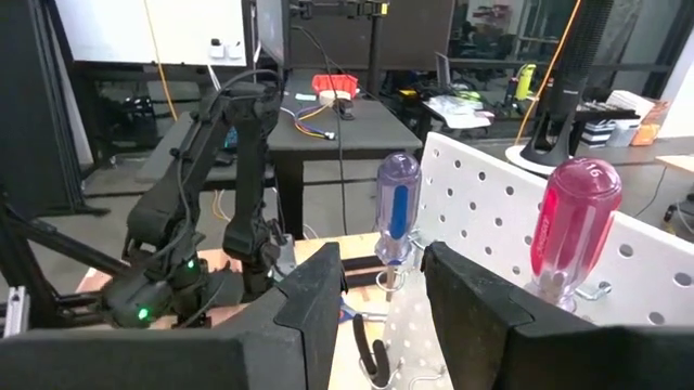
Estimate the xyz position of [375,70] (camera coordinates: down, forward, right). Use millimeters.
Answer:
(-487, 1373, 88)

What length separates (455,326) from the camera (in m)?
0.08

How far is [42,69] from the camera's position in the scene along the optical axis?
2103mm

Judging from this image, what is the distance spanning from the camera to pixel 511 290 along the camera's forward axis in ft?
0.24

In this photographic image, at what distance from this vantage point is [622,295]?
0.635ft

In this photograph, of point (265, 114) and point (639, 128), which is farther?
point (639, 128)

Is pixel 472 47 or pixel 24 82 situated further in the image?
pixel 472 47

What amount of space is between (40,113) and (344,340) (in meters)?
2.62

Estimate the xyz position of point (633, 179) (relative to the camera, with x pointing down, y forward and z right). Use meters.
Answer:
(-0.161, 3.445, 2.775)

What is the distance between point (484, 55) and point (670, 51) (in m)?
2.55

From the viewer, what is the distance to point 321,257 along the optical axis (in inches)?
3.64

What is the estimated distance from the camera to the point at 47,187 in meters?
2.35

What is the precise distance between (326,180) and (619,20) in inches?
152.29

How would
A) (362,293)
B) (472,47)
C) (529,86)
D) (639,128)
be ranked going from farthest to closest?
1. (639,128)
2. (472,47)
3. (529,86)
4. (362,293)

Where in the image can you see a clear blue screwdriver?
(398, 211)

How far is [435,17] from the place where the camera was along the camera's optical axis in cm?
314.4

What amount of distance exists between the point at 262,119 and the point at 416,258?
0.35m

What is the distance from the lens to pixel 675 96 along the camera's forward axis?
162.59 inches
